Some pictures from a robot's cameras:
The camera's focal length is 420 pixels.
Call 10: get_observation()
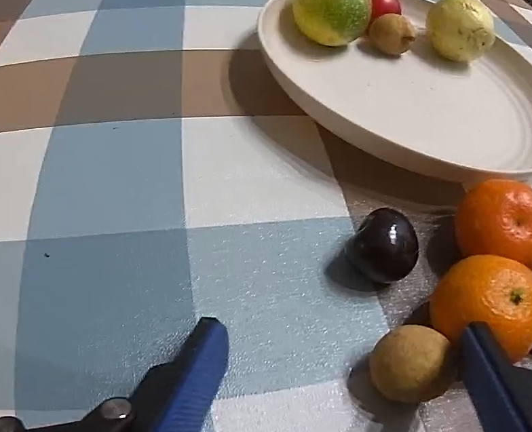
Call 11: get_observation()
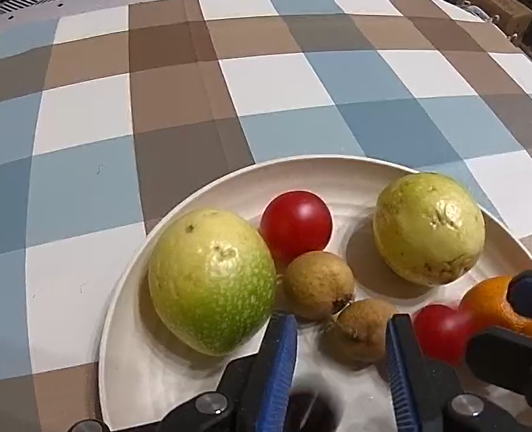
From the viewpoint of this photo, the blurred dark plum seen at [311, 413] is 15.0cm away.
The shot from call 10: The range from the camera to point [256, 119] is 19.9cm.
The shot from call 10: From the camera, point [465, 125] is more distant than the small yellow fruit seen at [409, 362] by 10.6cm.
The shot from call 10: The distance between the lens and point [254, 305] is 14.0cm.
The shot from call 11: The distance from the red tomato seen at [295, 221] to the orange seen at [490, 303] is 8.7cm.
